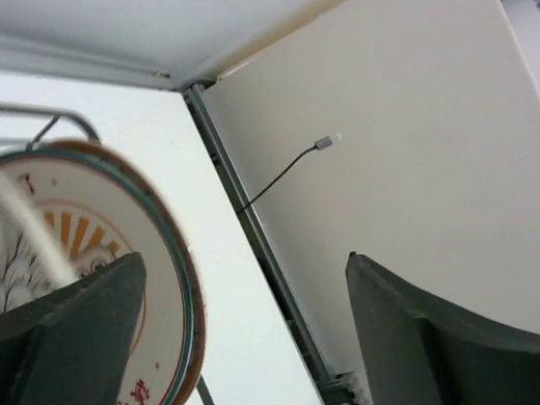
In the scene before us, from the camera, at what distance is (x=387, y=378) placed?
101mm

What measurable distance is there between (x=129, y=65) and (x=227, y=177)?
36.6 cm

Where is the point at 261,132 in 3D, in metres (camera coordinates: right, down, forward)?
(-0.021, -0.159, 0.930)

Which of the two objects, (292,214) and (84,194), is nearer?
(84,194)

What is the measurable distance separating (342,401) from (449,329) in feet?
3.13

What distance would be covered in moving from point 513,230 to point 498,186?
0.09 m

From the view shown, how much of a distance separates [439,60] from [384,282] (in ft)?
2.53

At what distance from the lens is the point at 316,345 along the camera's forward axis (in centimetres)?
96.3

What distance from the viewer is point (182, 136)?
68.7 centimetres

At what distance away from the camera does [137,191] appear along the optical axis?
0.758 ft

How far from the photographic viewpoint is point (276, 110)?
0.91m

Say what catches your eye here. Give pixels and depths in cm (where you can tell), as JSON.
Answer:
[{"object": "sunburst plate", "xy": [81, 217], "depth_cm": 24.6}, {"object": "thin cable", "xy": [323, 143]}]

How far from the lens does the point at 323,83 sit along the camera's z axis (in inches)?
33.71

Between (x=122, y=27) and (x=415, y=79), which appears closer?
(x=122, y=27)

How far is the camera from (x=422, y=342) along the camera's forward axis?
0.258 ft

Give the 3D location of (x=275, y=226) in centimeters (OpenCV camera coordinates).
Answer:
(1.3, 5.8, 95.9)

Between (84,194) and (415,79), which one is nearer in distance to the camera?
(84,194)

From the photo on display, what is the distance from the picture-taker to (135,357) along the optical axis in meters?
0.24
